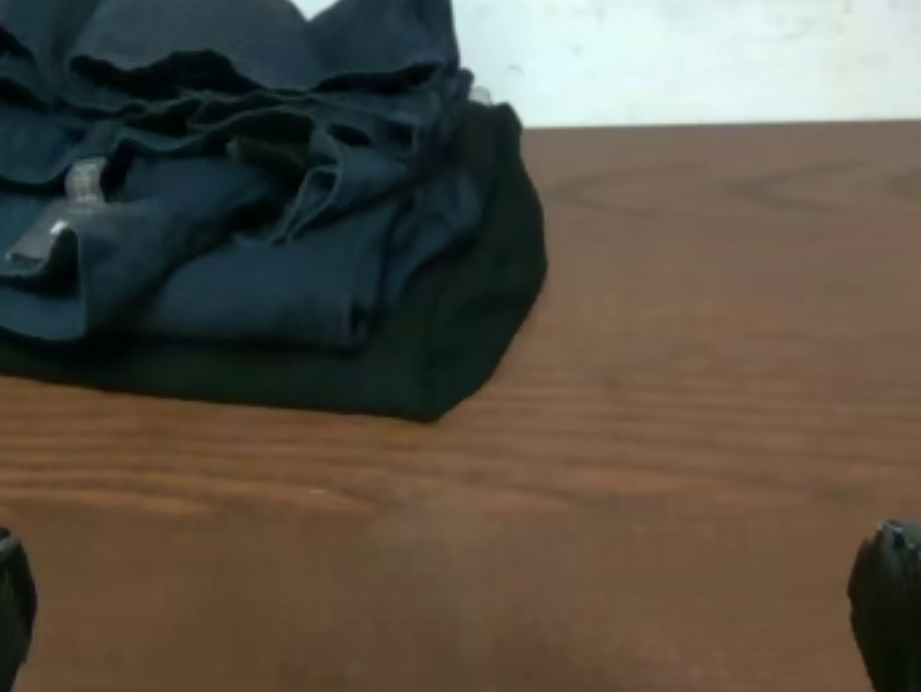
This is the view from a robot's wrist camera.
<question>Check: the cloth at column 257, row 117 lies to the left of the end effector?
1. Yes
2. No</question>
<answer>1</answer>
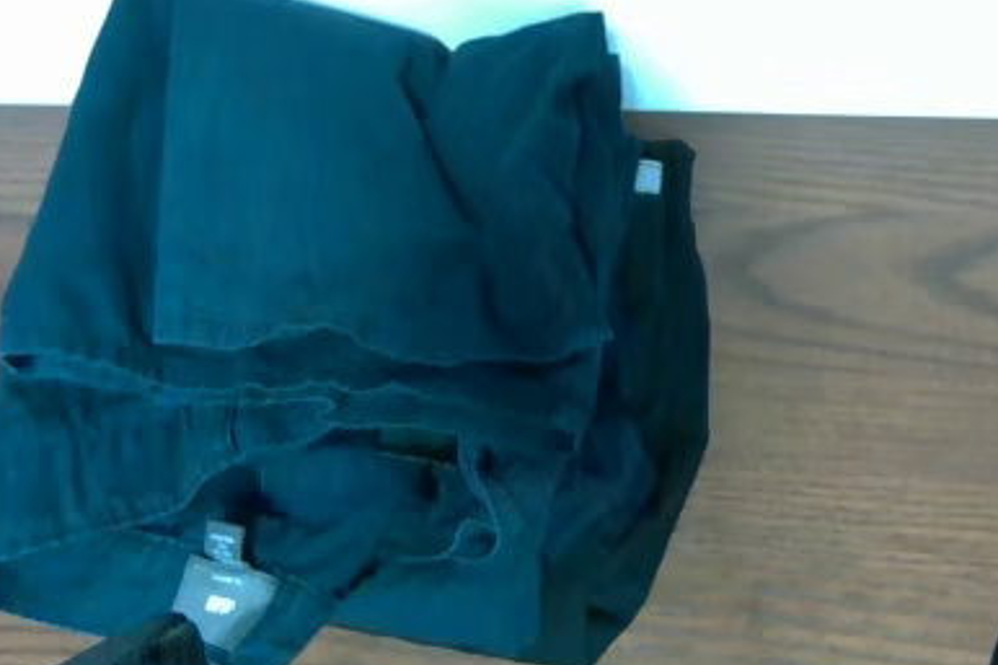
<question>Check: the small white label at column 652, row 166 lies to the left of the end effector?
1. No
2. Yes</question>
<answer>1</answer>
